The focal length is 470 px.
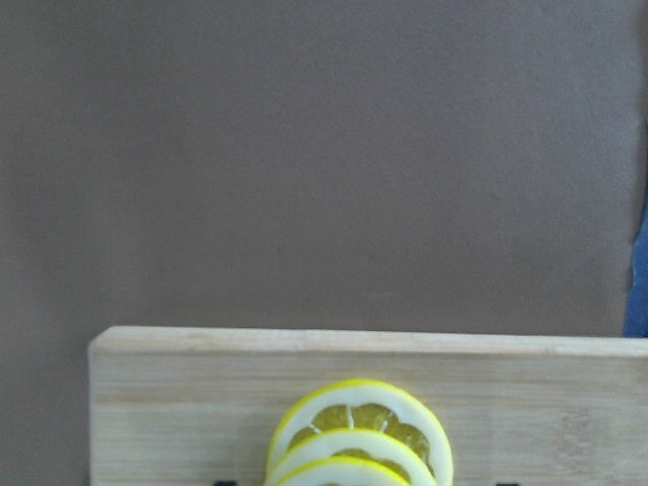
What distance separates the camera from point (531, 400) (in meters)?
0.151

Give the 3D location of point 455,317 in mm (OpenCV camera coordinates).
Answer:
(46, 27, 164)

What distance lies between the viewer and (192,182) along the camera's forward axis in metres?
0.156

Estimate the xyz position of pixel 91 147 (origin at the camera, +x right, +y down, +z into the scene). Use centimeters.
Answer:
(-7.7, -3.1, 15.3)

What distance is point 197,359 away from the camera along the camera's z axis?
0.478 ft

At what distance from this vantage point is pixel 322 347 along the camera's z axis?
0.148 metres

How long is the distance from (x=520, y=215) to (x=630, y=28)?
72 mm

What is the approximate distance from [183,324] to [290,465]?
2.30 inches

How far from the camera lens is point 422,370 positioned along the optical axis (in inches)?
5.86

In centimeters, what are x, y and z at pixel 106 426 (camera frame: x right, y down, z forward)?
(-6.8, 5.8, 14.7)

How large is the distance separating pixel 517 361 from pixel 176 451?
112mm

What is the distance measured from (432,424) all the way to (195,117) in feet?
0.404

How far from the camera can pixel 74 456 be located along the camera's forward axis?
6.44 inches

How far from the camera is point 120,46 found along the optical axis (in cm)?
15.0

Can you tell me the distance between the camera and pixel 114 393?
14.6 centimetres

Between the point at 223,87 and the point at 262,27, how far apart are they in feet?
0.076

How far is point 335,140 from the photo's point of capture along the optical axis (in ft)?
0.514
